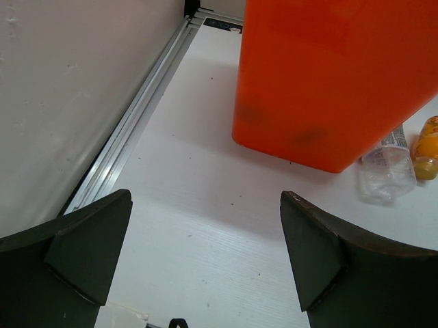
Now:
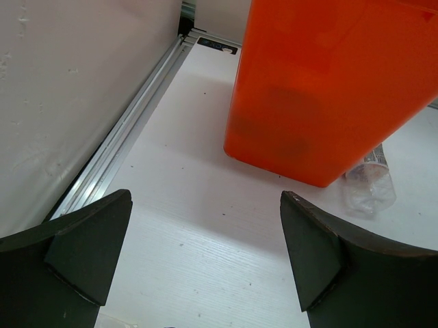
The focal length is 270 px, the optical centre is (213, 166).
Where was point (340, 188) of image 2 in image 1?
[356, 173]
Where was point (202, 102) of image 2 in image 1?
[210, 88]
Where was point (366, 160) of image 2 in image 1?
[384, 143]
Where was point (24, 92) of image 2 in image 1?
[24, 93]
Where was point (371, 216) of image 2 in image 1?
[389, 203]
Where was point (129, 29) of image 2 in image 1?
[129, 16]
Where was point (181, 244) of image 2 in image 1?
[190, 236]
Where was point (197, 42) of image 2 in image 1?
[203, 23]
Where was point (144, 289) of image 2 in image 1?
[154, 279]
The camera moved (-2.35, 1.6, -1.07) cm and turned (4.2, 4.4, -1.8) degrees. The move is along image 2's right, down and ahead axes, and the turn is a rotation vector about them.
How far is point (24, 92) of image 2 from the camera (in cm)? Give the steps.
Match in image 1: (24, 93)
Lens distortion: small
With the camera's turn undone = (24, 93) rotated by (-4.2, -4.4, 1.8) degrees = (-3, 104)
Disparity in x = -3 - 24 = -27 px
Pixels from centre = -3 - 213 = -216 px
Depth = (focal length · move right - pixels from centre · move ahead) / disparity = (270 · (-2.35) - (-216) · (-1.07)) / (-27) = (-634.5 - 231.12) / (-27) = -865.62 / (-27) = 32.1 cm
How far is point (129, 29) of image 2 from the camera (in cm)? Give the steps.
Match in image 1: (129, 16)
Lens distortion: small
With the camera's turn undone = (129, 16) rotated by (-4.2, -4.4, 1.8) degrees = (114, 35)
Disparity in x = 114 - 129 = -15 px
Pixels from centre = 114 - 213 = -99 px
Depth = (focal length · move right - pixels from centre · move ahead) / disparity = (270 · (-2.35) - (-99) · (-1.07)) / (-15) = (-634.5 - 105.93) / (-15) = -740.43 / (-15) = 49.4 cm
